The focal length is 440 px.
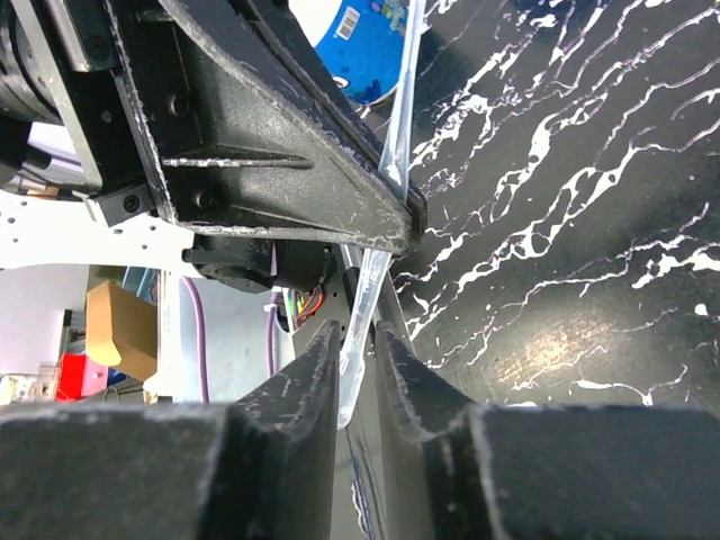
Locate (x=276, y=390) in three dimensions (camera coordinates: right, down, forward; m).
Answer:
(-0.017, 0.023, 0.086)

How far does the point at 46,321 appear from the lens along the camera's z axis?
1782mm

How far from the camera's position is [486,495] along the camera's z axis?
0.103 feet

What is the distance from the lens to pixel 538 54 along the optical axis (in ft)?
1.125

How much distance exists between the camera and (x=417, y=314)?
386 mm

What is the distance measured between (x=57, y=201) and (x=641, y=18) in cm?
47.7

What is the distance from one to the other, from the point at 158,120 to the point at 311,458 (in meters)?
0.112

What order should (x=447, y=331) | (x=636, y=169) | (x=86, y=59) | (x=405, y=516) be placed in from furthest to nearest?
(x=447, y=331)
(x=636, y=169)
(x=86, y=59)
(x=405, y=516)

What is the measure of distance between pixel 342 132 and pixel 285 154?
0.018 metres

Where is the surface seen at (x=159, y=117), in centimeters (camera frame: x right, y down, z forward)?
(-6.1, -4.6, 12.9)

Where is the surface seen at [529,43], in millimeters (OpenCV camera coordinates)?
(133, -186, 351)

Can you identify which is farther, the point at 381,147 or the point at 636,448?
the point at 381,147

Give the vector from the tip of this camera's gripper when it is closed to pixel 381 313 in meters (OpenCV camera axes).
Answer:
(0.018, 0.017, 0.273)

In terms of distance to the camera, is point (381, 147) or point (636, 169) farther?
point (636, 169)

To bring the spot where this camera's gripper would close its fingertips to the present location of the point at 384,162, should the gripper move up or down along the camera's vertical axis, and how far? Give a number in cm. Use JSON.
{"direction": "up", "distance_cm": 5.1}

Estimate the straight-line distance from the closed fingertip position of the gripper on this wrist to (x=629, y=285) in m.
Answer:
0.198

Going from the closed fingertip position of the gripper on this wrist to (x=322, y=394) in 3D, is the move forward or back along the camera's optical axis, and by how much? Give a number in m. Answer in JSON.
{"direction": "back", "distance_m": 0.063}

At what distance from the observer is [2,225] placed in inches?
14.66

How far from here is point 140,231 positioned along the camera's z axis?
1.280 feet

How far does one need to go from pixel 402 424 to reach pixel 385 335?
0.193 ft

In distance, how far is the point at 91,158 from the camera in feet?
0.438

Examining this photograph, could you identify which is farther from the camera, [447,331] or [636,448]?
[447,331]

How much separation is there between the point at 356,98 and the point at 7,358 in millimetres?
1865

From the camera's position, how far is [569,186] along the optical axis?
0.997ft

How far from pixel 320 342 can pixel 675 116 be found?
27.0cm

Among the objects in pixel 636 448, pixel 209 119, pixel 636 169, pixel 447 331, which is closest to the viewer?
pixel 636 448

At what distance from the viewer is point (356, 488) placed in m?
0.395
